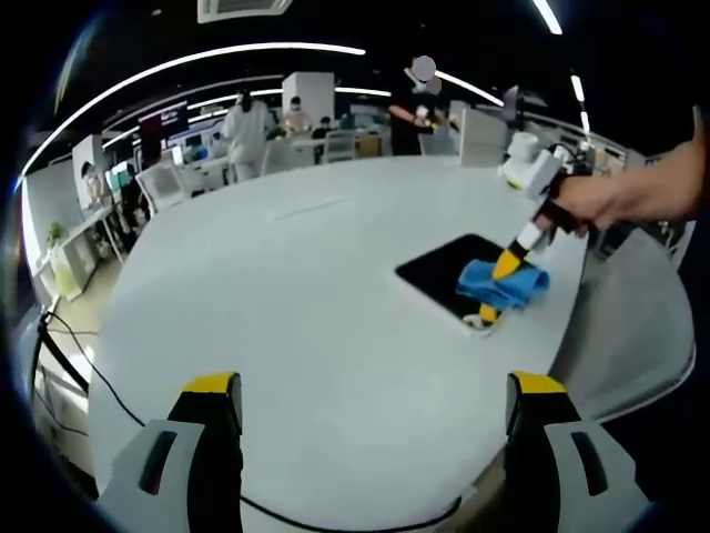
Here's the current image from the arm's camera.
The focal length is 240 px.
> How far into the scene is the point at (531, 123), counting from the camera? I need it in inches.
151.5 in.
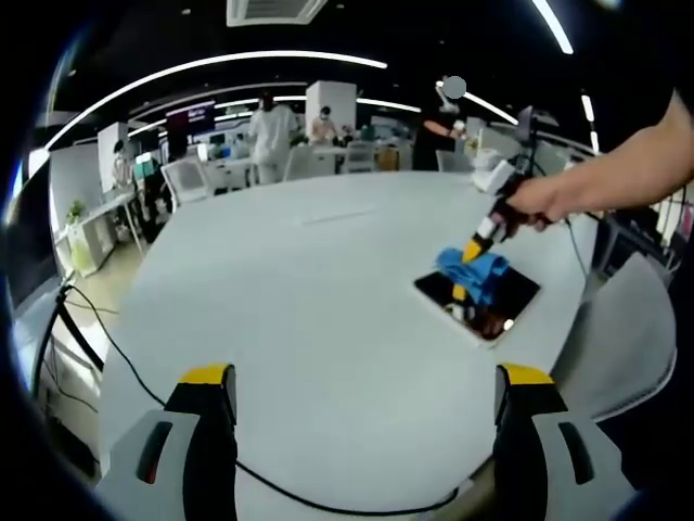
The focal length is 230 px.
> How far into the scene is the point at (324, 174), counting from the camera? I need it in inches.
116.7 in.
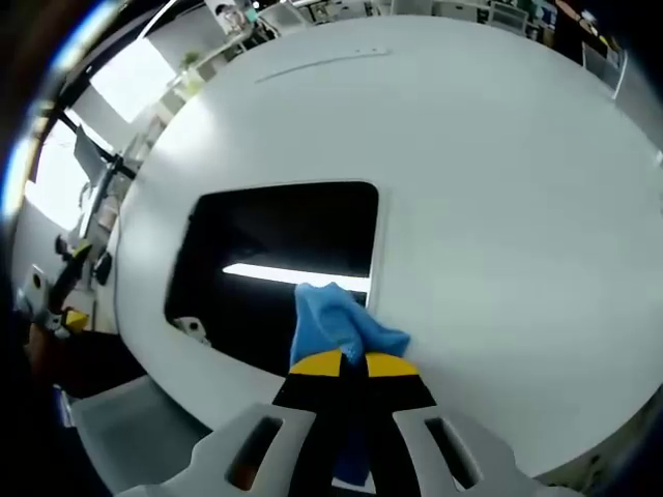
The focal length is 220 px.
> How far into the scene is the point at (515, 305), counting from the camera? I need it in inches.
4.5 in.
